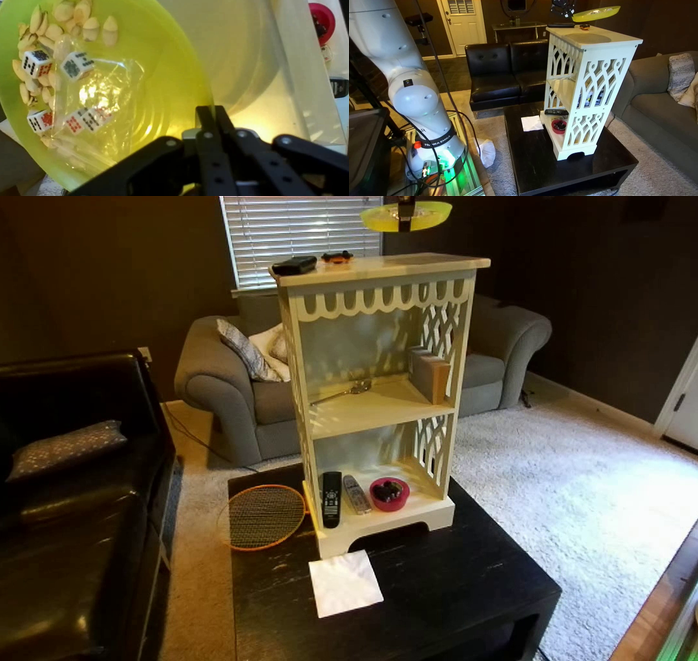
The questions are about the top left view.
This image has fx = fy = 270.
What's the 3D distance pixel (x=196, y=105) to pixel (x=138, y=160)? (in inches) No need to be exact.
approx 4 inches
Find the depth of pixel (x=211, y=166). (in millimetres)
Around 98 millimetres.
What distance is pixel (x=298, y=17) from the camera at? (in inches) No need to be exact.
It's 19 inches away.
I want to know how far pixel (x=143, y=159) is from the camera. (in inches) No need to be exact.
Close to 4 inches.
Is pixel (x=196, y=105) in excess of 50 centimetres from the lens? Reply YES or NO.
NO
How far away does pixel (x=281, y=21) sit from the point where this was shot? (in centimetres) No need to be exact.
It's about 51 centimetres away.
